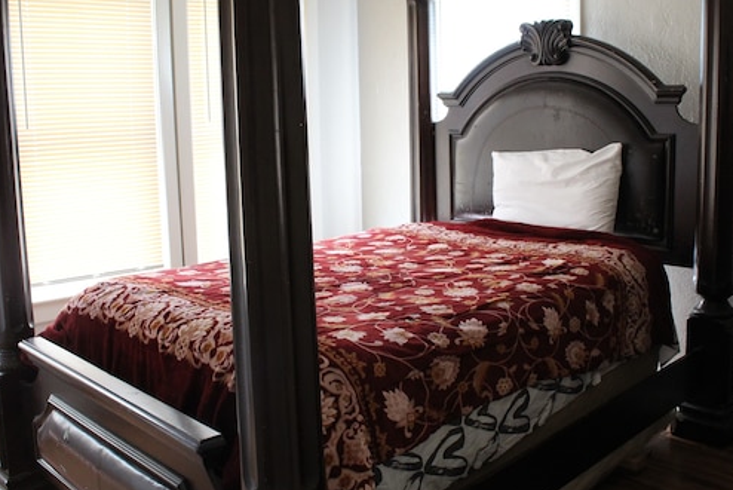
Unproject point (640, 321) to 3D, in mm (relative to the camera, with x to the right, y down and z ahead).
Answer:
(1027, 286, 3127)

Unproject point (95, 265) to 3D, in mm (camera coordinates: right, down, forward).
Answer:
(-1365, 101, 4183)

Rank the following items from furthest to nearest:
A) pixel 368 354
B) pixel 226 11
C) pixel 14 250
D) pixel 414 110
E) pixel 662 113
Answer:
pixel 414 110 > pixel 662 113 > pixel 14 250 > pixel 368 354 > pixel 226 11

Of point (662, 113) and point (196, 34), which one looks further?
point (196, 34)

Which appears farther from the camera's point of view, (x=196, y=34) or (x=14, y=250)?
(x=196, y=34)

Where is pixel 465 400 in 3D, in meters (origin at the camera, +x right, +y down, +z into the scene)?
(0.28, 0.43, 2.34)

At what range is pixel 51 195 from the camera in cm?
399

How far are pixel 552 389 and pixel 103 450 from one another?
4.58 feet

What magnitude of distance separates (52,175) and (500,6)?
7.85 feet

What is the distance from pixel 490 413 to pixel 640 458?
1053 millimetres

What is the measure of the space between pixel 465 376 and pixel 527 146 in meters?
1.87

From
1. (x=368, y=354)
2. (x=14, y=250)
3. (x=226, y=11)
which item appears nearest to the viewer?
(x=226, y=11)

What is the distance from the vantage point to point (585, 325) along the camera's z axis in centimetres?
282

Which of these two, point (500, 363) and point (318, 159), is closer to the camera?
point (500, 363)

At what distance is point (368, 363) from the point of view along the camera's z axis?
7.03ft

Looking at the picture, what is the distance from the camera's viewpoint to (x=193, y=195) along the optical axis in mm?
4448

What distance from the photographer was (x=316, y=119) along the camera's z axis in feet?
16.2

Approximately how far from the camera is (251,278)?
5.27 ft

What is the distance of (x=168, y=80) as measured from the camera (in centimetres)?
427

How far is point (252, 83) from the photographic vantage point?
1.53 meters

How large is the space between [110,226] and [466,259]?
1.94m

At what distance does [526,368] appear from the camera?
8.38ft

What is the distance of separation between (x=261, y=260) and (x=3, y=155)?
1616mm
